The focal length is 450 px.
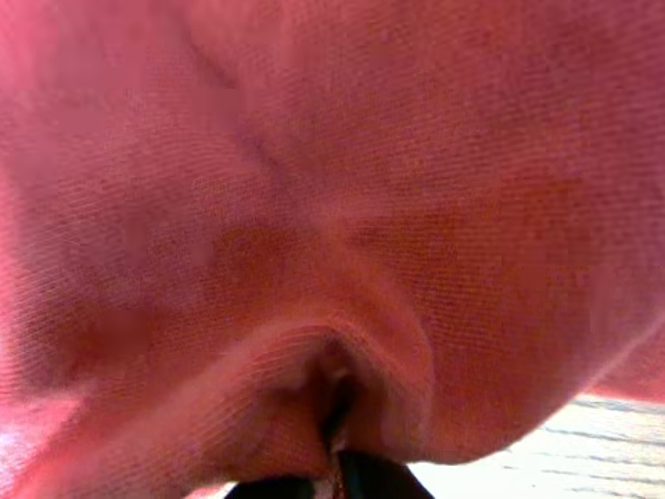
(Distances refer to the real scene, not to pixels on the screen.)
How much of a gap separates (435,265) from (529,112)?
0.028 meters

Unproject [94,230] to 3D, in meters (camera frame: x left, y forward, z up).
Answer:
(0.042, 0.078, 0.003)

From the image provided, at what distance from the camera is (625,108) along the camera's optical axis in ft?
0.220

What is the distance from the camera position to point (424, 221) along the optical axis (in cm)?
7.6

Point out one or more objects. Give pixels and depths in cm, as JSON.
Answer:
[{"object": "coral cloth", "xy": [295, 208], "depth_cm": 8.0}]

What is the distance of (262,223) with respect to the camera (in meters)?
0.081

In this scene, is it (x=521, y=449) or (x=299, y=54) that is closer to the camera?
(x=299, y=54)

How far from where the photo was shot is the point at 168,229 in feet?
0.263

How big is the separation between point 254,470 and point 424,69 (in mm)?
65

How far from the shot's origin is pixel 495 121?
0.235ft

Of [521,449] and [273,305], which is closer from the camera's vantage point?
[273,305]

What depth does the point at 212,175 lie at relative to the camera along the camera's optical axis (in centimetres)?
7.8

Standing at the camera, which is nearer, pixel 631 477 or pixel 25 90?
pixel 25 90

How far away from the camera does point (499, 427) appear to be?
7.8cm

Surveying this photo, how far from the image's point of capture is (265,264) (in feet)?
0.270

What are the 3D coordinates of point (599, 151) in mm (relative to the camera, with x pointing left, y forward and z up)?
(-41, 69, 15)

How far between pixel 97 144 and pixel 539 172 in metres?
0.073

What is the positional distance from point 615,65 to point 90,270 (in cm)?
9.2
